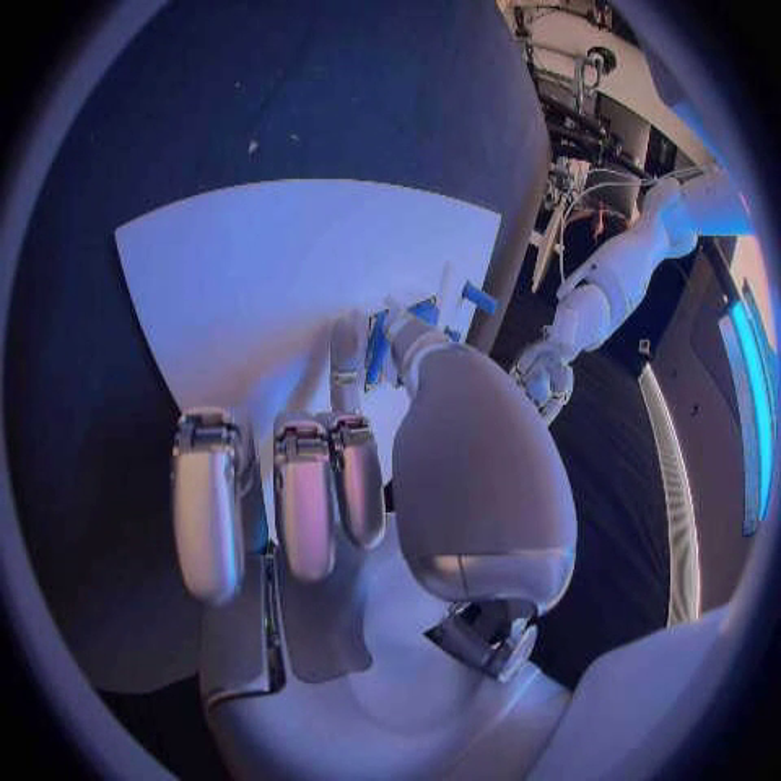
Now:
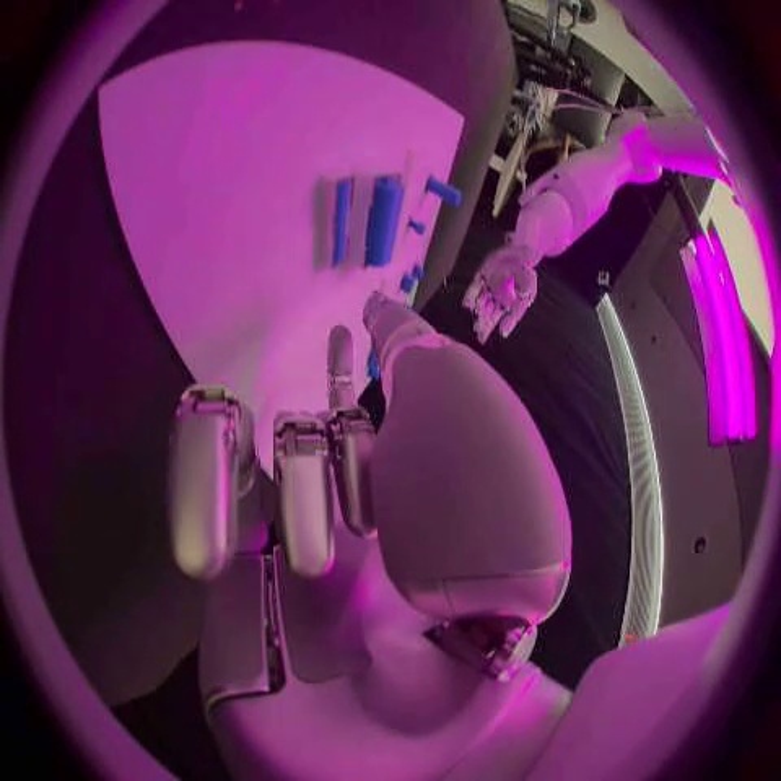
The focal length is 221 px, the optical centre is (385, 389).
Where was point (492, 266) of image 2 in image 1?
[527, 360]
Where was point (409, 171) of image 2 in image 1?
[444, 289]
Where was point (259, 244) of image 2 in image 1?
[294, 383]
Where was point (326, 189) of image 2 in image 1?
[359, 324]
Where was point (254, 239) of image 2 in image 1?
[289, 380]
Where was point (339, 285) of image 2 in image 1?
[371, 401]
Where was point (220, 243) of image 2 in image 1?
[257, 387]
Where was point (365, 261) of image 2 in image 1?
[397, 383]
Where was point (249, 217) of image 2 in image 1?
[284, 362]
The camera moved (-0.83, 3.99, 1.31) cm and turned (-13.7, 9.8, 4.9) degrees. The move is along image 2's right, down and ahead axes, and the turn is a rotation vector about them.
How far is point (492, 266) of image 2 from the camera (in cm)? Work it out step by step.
In image 1: (527, 360)
Lens distortion: too large to triangulate
Estimated depth ≈ 36.5 cm
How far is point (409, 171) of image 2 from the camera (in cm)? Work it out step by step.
In image 1: (444, 289)
Lens distortion: too large to triangulate
Estimated depth ≈ 19.0 cm
